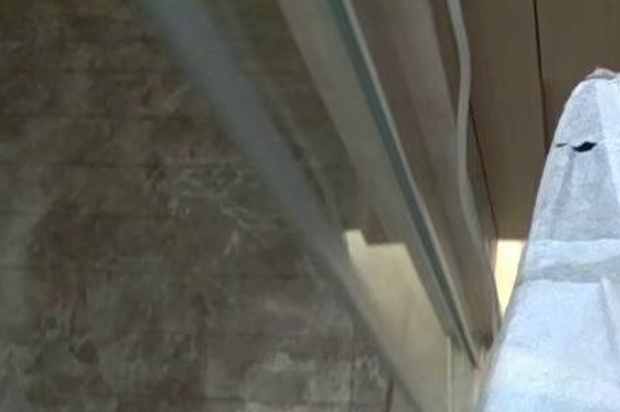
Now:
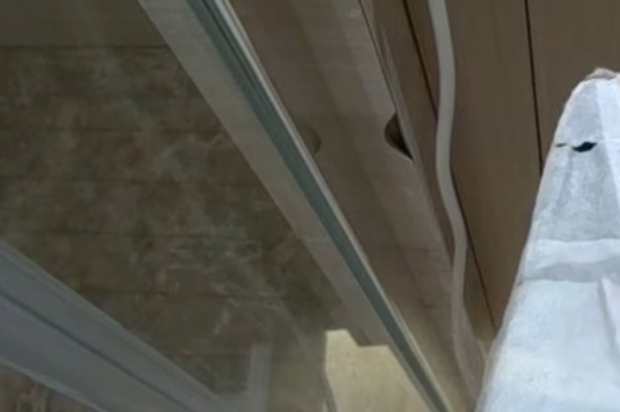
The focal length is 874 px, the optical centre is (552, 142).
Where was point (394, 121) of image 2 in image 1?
out of view
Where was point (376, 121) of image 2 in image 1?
out of view
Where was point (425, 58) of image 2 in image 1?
out of view
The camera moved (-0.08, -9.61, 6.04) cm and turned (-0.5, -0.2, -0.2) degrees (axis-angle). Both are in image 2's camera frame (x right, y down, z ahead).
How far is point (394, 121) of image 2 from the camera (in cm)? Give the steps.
Match in image 1: out of view, so can't triangulate
Depth by eye ≈ 41.5 cm
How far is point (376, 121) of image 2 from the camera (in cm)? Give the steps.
Match in image 1: out of view, so can't triangulate
Depth by eye ≈ 41.0 cm
